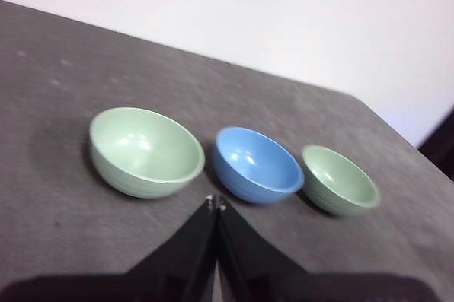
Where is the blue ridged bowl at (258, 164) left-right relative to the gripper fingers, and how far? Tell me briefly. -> Probably 2.6 inches to the right.
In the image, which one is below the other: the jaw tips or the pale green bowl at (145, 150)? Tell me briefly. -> In the image, the jaw tips are below the pale green bowl at (145, 150).
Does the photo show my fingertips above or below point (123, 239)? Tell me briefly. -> The fingertips appear above point (123, 239) in the photo.
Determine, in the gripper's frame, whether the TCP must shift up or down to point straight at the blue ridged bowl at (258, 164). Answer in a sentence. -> Move down.
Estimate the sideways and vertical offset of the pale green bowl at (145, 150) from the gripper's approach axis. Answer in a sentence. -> Move 3.7 inches to the left and 4.1 inches down.
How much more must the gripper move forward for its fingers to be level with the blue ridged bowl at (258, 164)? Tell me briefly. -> Something like 14.9 inches.
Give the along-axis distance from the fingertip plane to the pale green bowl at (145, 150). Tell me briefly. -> Still 12.2 inches.
